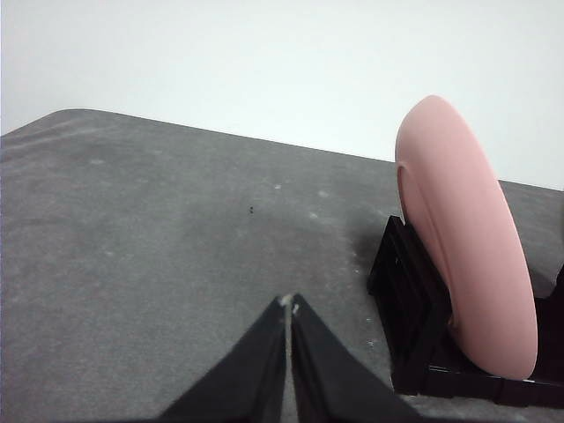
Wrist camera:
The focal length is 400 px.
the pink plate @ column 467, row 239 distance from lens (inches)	8.2
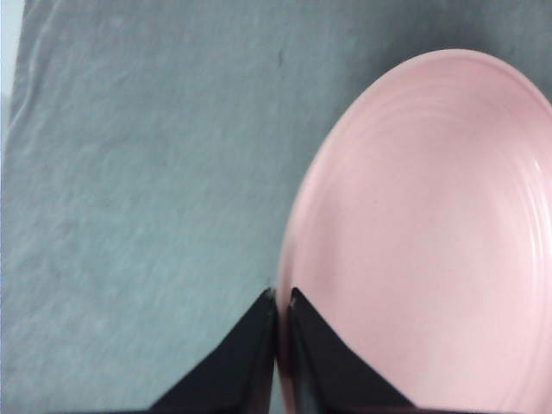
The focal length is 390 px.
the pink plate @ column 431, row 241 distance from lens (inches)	6.0
